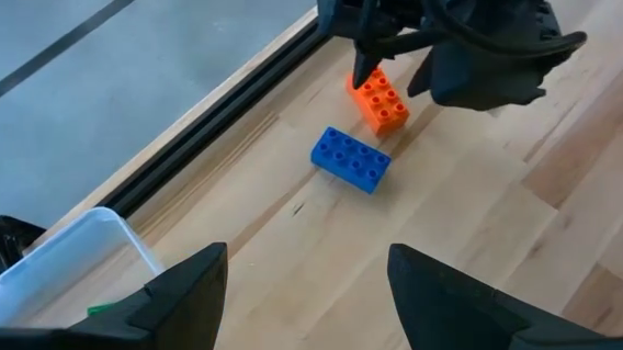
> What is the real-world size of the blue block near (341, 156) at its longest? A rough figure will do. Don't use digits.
Six centimetres
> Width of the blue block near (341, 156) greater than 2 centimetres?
Yep
